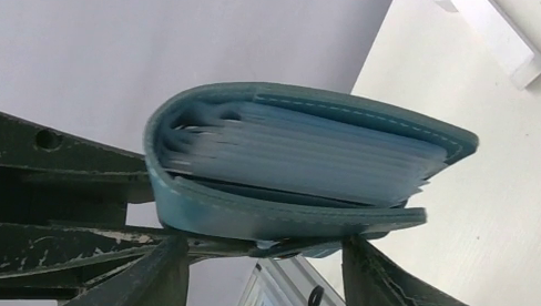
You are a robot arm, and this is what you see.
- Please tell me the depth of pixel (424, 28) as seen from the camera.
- About 59.4 cm from the camera.
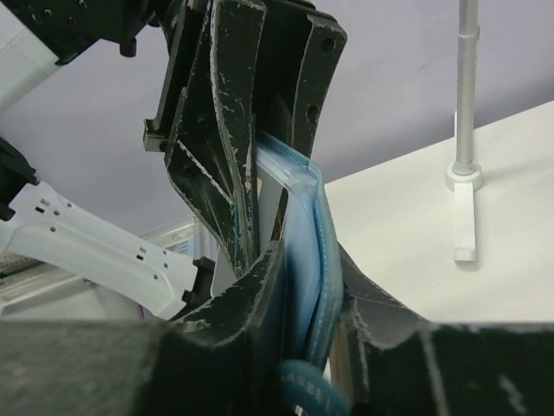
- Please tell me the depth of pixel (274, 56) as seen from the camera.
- About 19.4 cm from the camera.
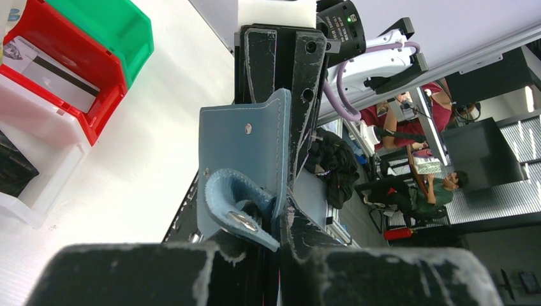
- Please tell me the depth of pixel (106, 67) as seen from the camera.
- About 41.1 cm from the camera.
